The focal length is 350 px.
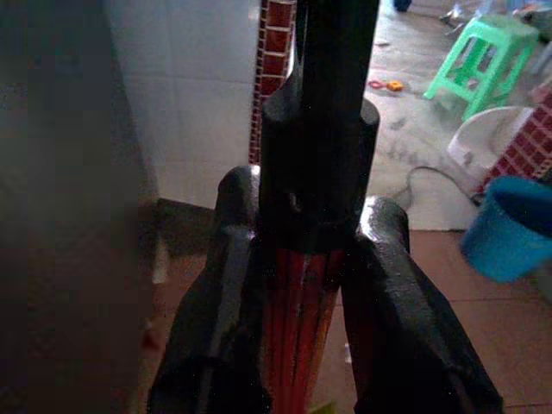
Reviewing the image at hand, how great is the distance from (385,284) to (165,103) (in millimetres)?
835

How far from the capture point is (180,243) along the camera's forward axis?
1.008 m

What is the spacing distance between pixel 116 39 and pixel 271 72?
0.317 meters

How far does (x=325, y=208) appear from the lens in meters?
0.069

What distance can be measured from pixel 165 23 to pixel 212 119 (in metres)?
0.228

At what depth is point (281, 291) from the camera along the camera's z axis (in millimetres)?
87

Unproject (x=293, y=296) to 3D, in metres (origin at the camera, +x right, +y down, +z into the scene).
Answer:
(0.004, 0.022, 0.087)

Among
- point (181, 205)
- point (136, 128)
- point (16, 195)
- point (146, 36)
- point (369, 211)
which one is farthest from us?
point (181, 205)

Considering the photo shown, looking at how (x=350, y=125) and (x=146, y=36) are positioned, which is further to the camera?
(x=146, y=36)

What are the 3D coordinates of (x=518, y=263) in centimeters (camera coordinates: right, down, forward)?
(68.9, 16.7, 100.7)

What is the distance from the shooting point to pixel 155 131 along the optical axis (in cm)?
86.2

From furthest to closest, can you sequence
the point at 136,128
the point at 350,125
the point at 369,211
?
the point at 136,128, the point at 369,211, the point at 350,125

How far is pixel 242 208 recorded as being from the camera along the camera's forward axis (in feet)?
0.273

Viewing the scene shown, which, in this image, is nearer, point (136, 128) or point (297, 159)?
point (297, 159)

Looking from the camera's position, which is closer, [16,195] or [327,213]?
[327,213]

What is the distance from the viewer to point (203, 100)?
811mm

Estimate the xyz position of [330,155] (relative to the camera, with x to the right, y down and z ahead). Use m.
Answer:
(0.009, -0.009, 0.063)

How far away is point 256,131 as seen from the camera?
86.7 cm

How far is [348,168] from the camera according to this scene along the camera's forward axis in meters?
0.065

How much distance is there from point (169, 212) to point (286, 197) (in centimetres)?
99.6

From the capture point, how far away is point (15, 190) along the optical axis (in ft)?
1.167

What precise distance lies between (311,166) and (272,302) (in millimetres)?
42
